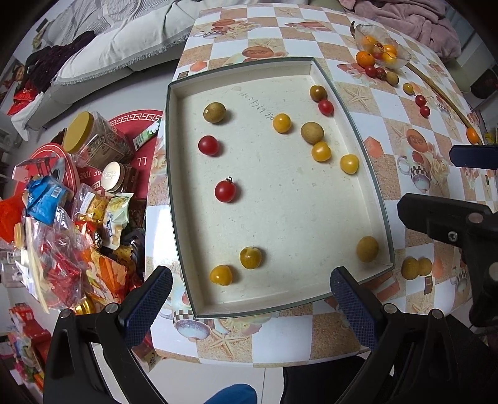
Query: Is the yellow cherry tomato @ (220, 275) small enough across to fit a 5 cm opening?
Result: yes
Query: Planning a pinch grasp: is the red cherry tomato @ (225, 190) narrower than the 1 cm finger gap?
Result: no
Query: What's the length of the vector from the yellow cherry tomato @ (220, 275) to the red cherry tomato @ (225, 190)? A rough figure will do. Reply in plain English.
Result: Roughly 8 cm.
